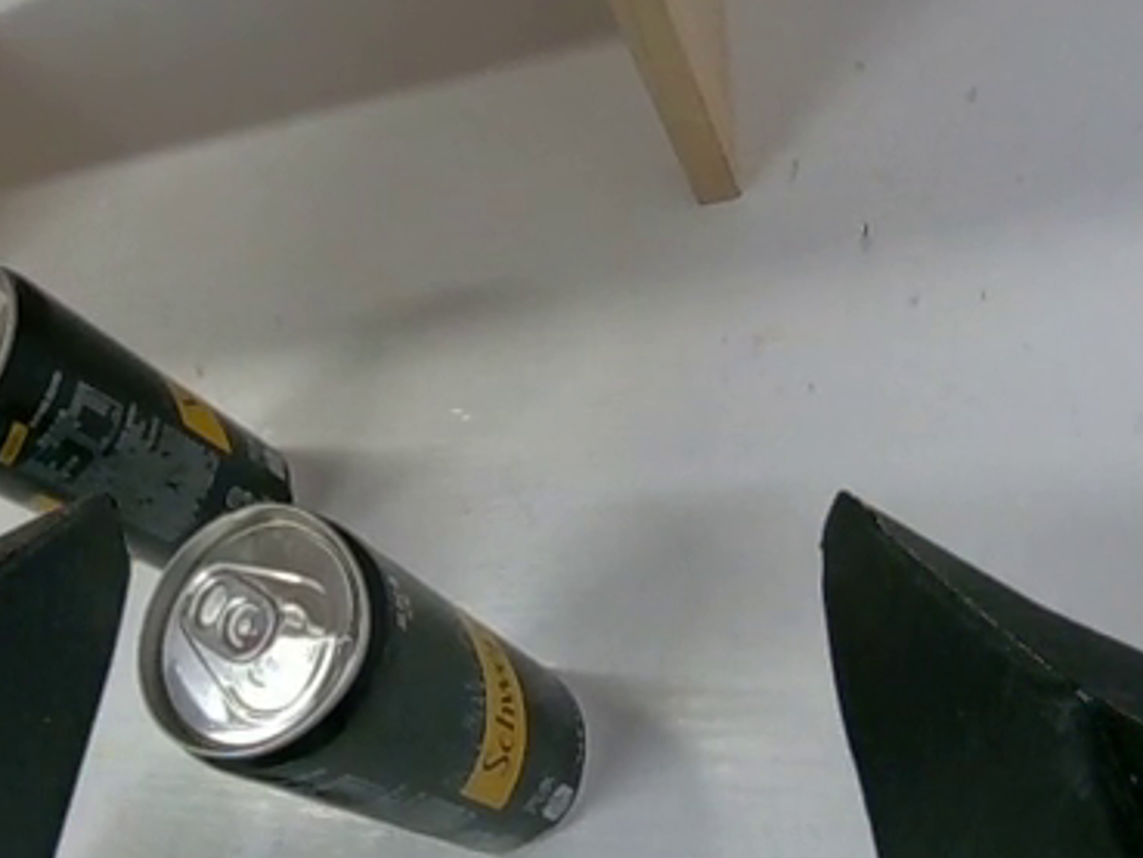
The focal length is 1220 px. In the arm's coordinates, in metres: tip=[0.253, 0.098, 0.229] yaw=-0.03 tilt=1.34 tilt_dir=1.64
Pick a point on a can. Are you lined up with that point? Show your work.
Can: pixel (323, 679)
Going straight down, the gripper lands at: (811, 769)
Gap right in the picture ~ -0.067 m
Gap up in the picture ~ 0.002 m
Picture right, in the arm's axes = (cos(yaw), sin(yaw)) = (cos(-0.03), sin(-0.03)) = (1.000, -0.030)
Picture up, in the arm's axes = (-sin(yaw), cos(yaw)) = (0.030, 1.000)
Move = gap right * picture right + gap up * picture up = -0.067 * (1.000, -0.030) + 0.002 * (0.030, 1.000) = (-0.067, 0.004) m
Target = tip + move = (0.253, 0.098) + (-0.067, 0.004) = (0.186, 0.102) m
Distance to move = sqrt((-0.067)**2 + 0.004**2) = 0.067 m
Lined up (within 0.02 m)? 0.067 >= 0.02, so no
